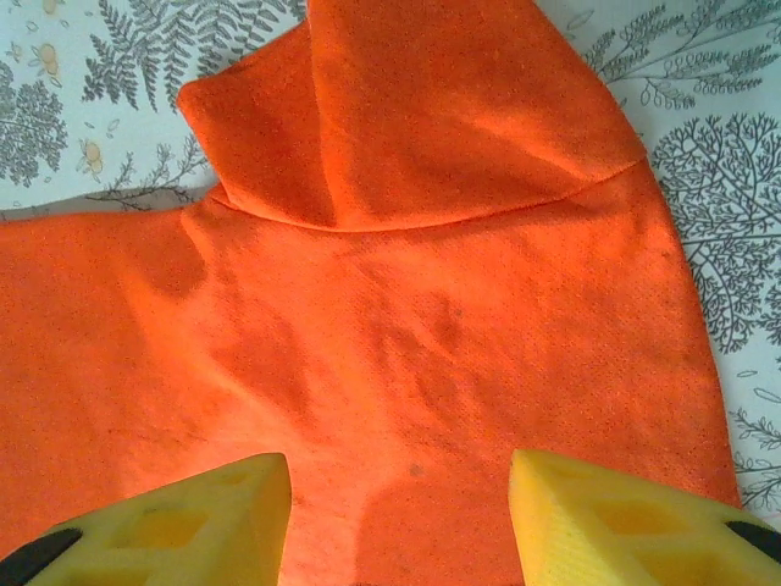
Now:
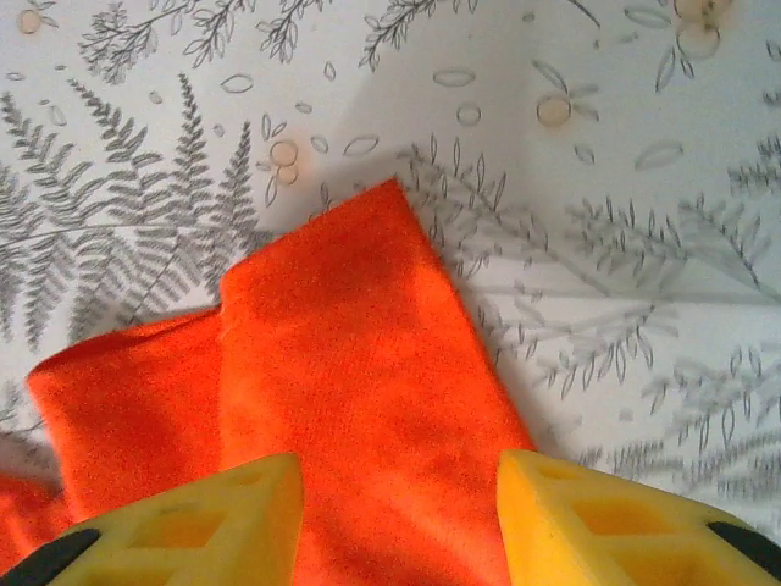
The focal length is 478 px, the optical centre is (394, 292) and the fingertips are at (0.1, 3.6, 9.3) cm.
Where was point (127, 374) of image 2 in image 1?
[243, 88]
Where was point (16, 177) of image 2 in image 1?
out of view
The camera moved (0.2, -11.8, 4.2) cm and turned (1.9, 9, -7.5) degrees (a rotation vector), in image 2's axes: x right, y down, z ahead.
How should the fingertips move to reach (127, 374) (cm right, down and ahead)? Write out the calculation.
Same point in image 1: (243, 88)
Lens distortion: small
With the camera's turn undone = (243, 88) rotated by (-1.9, -9, 7.5) degrees = (188, 71)
Parallax in y = 71 − 374 = -303 px
Pixels from centre = 71 − 292 = -221 px
Depth = (focal length × move down − pixels from centre × move ahead) / parallax = (478 × (-11.8) − (-221) × 4.2) / (-303) = (-5640.4 − (-928.2)) / (-303) = -4712.2 / (-303) = 15.6 cm
Right of the camera = (x − centre x) × depth / focal length = (127 − 394) × 15.6 / 478 = -8.7 cm
Down from the camera = (y − centre y) × depth / focal length = (374 − 292) × 15.6 / 478 = 2.7 cm
Offset = (right, down, depth) − fingertips = (-8.7, 2.7, 15.6) − (0.1, 3.6, 9.3) = (-8.8, -0.9, 6.3) cm
Between the fingers? no
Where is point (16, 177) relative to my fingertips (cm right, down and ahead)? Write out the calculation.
Same point in image 1: out of view, so can't triangulate
Depth by eye ≈ 16.9 cm
Right of the camera ≈ -13.6 cm
Down from the camera ≈ -4.1 cm
Offset = (right, down, depth) − fingertips = (-13.6, -4.1, 16.9) − (0.1, 3.6, 9.3) = (-13.7, -7.7, 7.6) cm
Between the fingers? no
